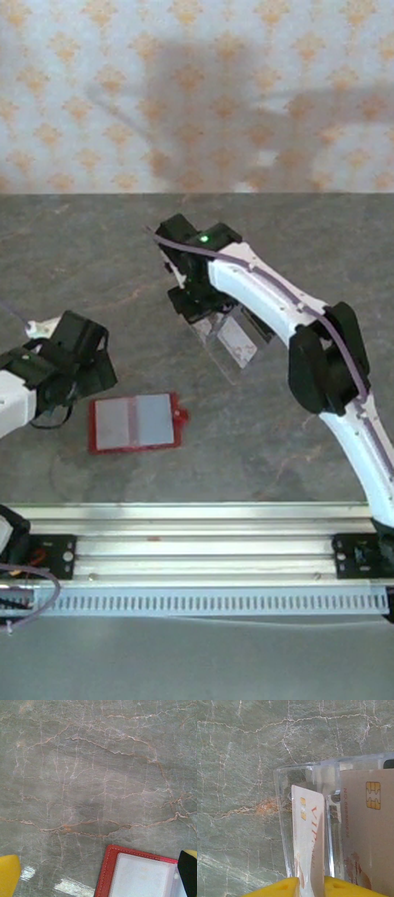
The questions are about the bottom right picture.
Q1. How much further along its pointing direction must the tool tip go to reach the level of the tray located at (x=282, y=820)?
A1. 4.5 cm

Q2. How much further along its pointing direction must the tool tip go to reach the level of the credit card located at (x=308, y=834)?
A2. 0.7 cm

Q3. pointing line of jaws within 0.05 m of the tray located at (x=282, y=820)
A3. Yes

